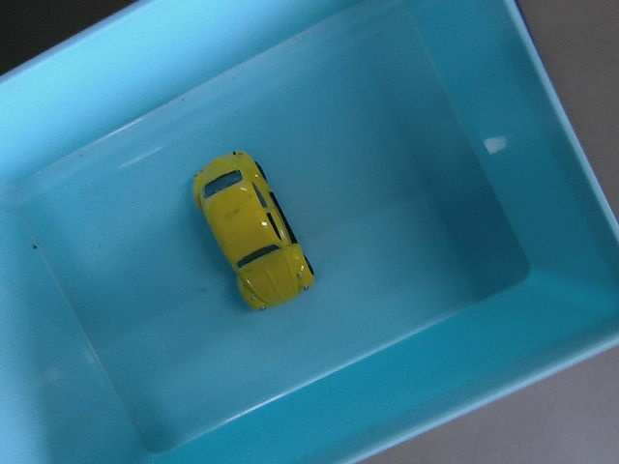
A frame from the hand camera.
Can you see the toy car? (Y/N)
Y
Locate the bin with one point.
(580, 242)
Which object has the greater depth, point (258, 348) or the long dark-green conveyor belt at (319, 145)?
no long dark-green conveyor belt in this image
